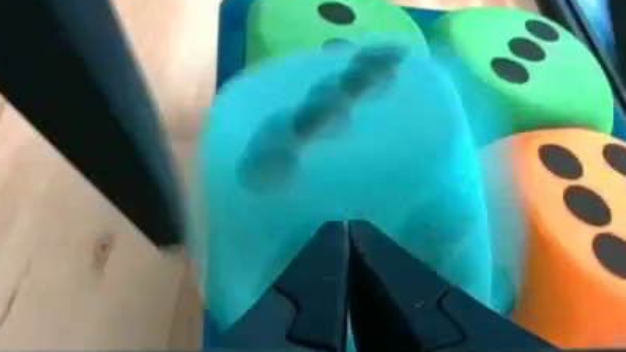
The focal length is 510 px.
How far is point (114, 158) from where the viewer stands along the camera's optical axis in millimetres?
65

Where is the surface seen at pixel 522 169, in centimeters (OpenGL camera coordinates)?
(7.3, 0.2, -17.8)

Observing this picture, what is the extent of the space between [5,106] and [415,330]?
10.47 inches

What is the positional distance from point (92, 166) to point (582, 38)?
0.39 metres

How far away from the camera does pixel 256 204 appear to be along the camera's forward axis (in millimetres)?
114

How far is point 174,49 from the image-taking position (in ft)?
1.01

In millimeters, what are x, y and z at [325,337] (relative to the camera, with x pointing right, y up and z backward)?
(1, -19, -61)

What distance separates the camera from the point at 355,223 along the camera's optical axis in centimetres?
10.4

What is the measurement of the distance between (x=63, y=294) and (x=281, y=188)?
0.14 metres

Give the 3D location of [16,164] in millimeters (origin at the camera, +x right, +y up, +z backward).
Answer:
(-140, 5, -239)

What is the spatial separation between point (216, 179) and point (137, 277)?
0.12m

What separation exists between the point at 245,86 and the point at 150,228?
0.196ft

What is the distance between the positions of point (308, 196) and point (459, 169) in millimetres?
37

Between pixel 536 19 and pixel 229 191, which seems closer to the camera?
pixel 229 191

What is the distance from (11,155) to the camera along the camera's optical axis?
24.2 cm

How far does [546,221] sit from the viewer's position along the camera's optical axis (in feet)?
0.54

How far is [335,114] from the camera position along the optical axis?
11.8 centimetres

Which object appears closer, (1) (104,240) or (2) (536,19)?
(1) (104,240)

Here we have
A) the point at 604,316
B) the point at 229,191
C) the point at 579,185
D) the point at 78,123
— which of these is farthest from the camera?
the point at 579,185

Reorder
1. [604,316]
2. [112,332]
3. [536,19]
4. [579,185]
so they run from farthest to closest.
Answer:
[536,19], [112,332], [579,185], [604,316]

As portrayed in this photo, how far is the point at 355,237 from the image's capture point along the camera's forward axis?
9.6 centimetres

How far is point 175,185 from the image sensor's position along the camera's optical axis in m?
0.07

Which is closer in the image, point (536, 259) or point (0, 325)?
point (536, 259)
